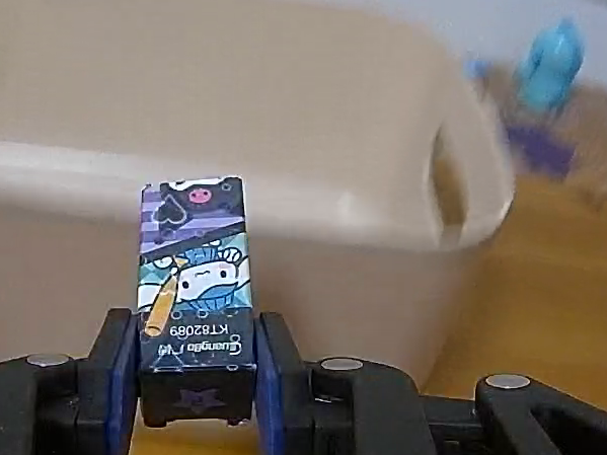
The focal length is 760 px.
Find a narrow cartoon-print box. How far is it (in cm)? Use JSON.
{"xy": [193, 306], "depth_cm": 13.1}
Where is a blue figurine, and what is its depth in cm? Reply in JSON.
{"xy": [547, 73], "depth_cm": 55.7}
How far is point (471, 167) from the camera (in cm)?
28.2
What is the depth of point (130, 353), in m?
0.116
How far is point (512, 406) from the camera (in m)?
0.084
